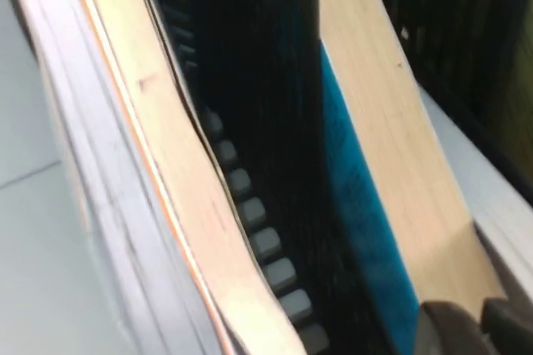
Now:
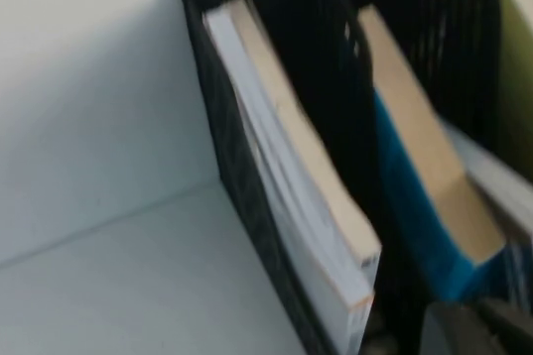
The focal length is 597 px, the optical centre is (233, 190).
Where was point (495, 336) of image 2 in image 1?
on the gripper
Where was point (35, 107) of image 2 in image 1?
out of view
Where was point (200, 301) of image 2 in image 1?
[94, 319]
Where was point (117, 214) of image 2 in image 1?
out of view
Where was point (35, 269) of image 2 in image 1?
out of view
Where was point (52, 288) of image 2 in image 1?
out of view
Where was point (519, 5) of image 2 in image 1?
out of view
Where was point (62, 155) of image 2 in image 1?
out of view
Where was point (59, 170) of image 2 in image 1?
out of view
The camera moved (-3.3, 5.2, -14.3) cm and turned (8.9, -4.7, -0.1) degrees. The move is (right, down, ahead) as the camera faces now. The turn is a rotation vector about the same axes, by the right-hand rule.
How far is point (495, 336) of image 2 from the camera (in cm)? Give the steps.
In image 1: it moves with the camera, so can't triangulate
Estimated depth ≈ 9.4 cm
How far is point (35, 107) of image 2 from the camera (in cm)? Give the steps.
In image 1: out of view, so can't triangulate
Estimated depth ≈ 42.9 cm
